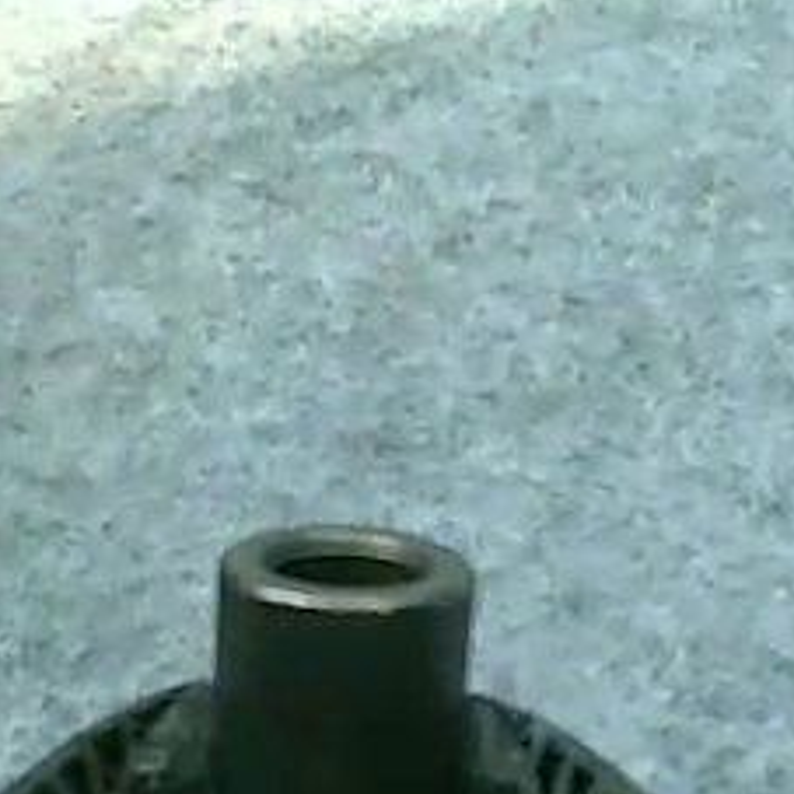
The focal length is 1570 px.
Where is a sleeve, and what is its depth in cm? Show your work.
Pixel: (344, 645)
Edge pixels: (215, 792), (473, 792)
Size in pixels = 473 - 215 = 258 px
Real size: about 1.8 cm
Distance from the camera = focal length * real size / size in pixels = 1570 * 1.8 / 258 = 11.0 cm
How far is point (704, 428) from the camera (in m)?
0.177
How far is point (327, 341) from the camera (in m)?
0.181
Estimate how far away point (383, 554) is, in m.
0.115
